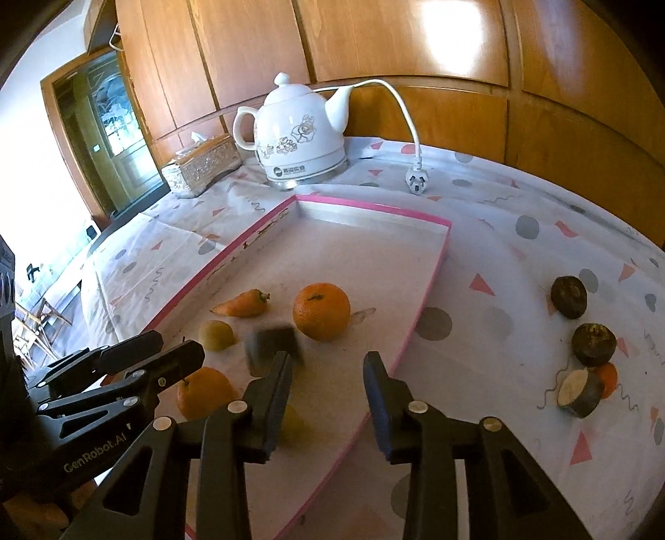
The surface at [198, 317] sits 219 millimetres from the camera.
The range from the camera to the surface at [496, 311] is 174 millimetres.
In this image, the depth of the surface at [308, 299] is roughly 165 millimetres.
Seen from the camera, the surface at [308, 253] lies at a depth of 254 millimetres.
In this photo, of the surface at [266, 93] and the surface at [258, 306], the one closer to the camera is the surface at [258, 306].
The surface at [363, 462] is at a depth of 121 millimetres.
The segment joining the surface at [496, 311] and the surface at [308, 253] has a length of 183 millimetres.
